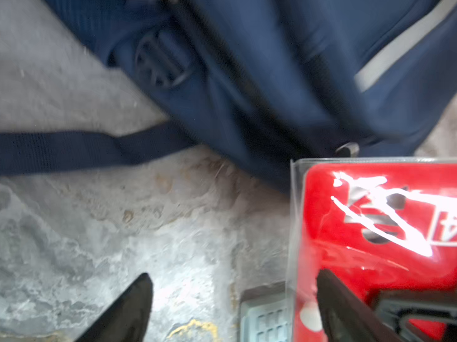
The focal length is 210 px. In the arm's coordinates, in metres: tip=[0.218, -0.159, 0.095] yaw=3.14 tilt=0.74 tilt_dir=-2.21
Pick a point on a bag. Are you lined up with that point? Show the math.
Bag: pixel (288, 65)
Where the gripper would land if it went straight down: (180, 238)
Gap right in the image ~ 0.027 m
Gap up in the image ~ 0.097 m
Image right, in the arm's axes = (cos(yaw), sin(yaw)) = (cos(3.14), sin(3.14)) = (-1.000, 0.002)
Image up, in the arm's axes = (-sin(yaw), cos(yaw)) = (-0.002, -1.000)
Move = gap right * image right + gap up * image up = 0.027 * (-1.000, 0.002) + 0.097 * (-0.002, -1.000) = (-0.027, -0.097) m
Goal = tip + move = (0.218, -0.159) + (-0.027, -0.097) = (0.191, -0.256) m
Length of the move = sqrt((-0.027)**2 + (-0.097)**2) = 0.101 m
Lined up (within 0.02 m)? 0.101 >= 0.02, so no
